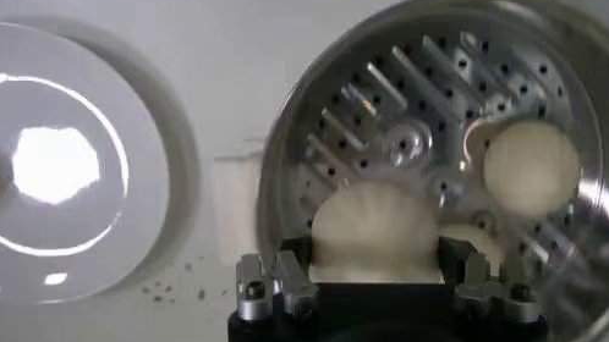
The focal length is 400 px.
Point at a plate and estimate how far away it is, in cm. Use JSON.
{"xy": [61, 233], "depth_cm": 47.7}
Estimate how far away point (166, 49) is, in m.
0.45
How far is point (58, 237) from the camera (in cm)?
47.8
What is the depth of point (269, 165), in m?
0.30
